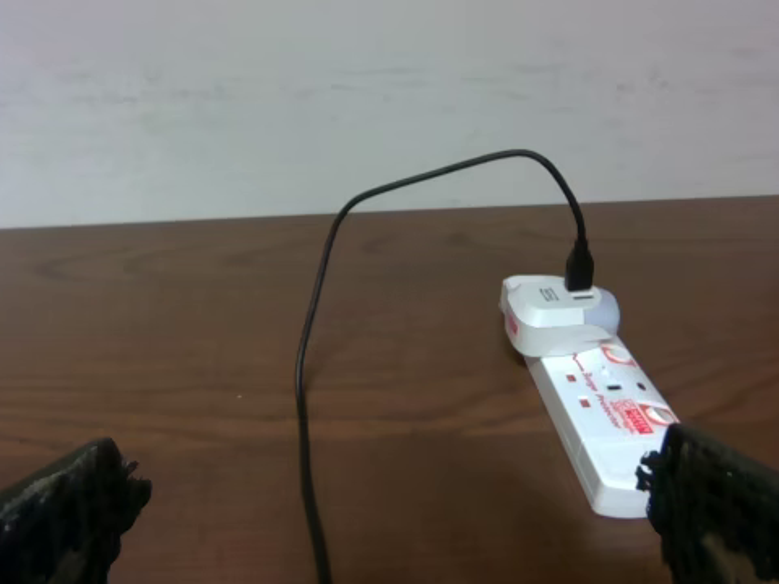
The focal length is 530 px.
> Is the white adapter at x=607, y=407 positioned less than 0.1 m from the arm's fingertips? Return a boolean.
False
